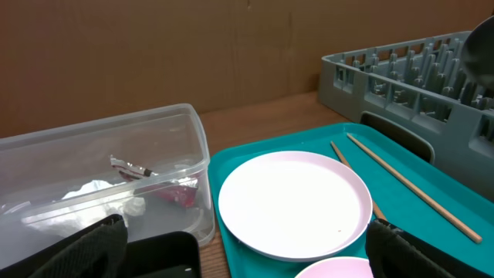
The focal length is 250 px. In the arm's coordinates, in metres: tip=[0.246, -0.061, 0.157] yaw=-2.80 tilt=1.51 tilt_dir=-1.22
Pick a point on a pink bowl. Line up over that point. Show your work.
Pink bowl: at (338, 266)
Going straight down, the gripper lands: below the image
Error right in the image ≈ 0.065 m
Error up in the image ≈ 0.060 m
Image right, in the arm's axes = (cos(yaw), sin(yaw)) = (cos(-2.80), sin(-2.80)) = (-0.942, -0.335)
Image up, in the arm's axes = (-sin(yaw), cos(yaw)) = (0.335, -0.942)
Move = error right × image right + error up × image up = 0.065 × (-0.942, -0.335) + 0.060 × (0.335, -0.942) = (-0.041, -0.078) m
Goal = tip + move = (0.246, -0.061) + (-0.041, -0.078) = (0.205, -0.139) m
Distance to move = √((-0.041)² + (-0.078)²) = 0.088 m
Already lined up (within 0.02 m)? 0.088 ≥ 0.02, so no
